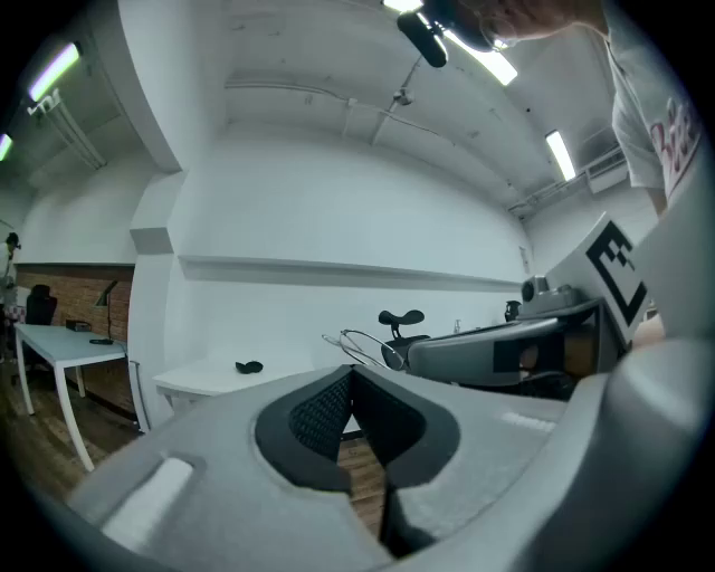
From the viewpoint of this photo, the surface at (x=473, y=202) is 2.21m away.
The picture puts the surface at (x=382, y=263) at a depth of 1.38m.
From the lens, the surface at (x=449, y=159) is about 1.90m away.
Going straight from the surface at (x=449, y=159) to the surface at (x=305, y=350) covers 2.93m.
